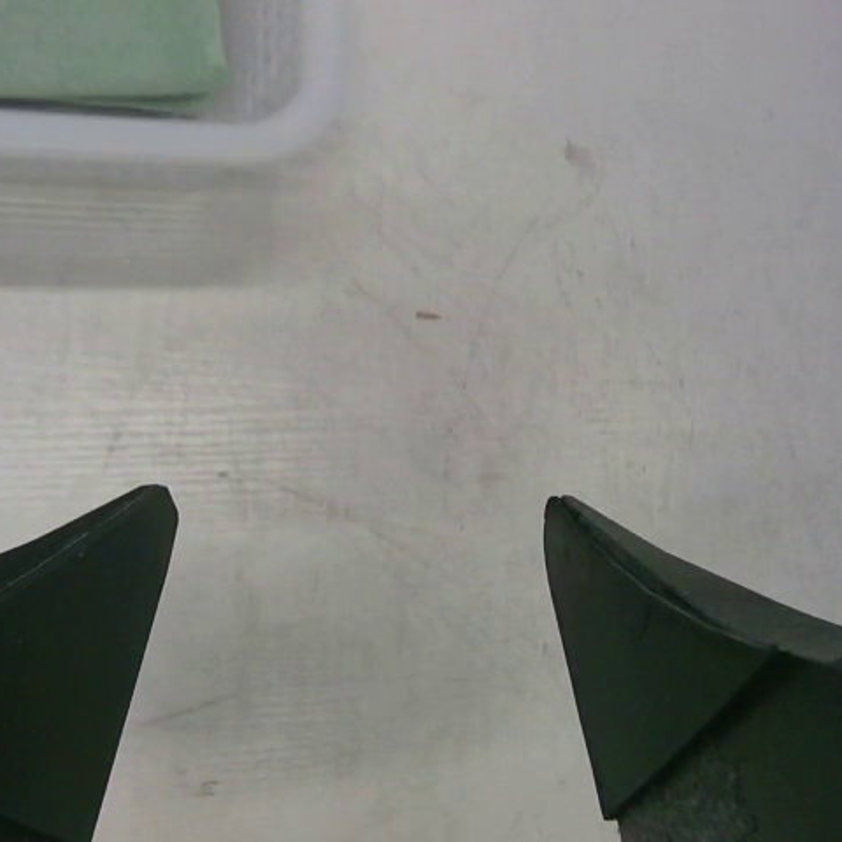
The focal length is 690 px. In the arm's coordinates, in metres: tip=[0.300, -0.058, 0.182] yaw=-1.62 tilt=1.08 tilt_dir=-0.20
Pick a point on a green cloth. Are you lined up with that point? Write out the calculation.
Green cloth: at (123, 53)
Spot straight below the gripper: (271, 530)
Gap right in the image ≈ -0.071 m
Gap up in the image ≈ 0.181 m
Image right, in the arm's axes = (cos(yaw), sin(yaw)) = (cos(-1.62), sin(-1.62)) = (-0.049, -0.999)
Image up, in the arm's axes = (-sin(yaw), cos(yaw)) = (0.999, -0.049)
Move = gap right × image right + gap up × image up = -0.071 × (-0.049, -0.999) + 0.181 × (0.999, -0.049) = (0.184, 0.062) m
New position = tip + move = (0.300, -0.058) + (0.184, 0.062) = (0.484, 0.004) m
Length of the move = √(0.184² + 0.062²) = 0.194 m
Lined up (within 0.02 m)? 0.194 ≥ 0.02, so no
